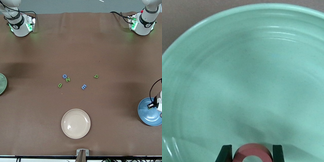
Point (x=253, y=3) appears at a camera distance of 15 centimeters.
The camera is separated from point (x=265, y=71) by 15 centimeters.
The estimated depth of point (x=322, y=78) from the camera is 14 centimeters.
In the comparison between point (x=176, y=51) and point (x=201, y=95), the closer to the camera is point (x=176, y=51).
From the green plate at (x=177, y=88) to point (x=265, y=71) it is 7 centimeters.
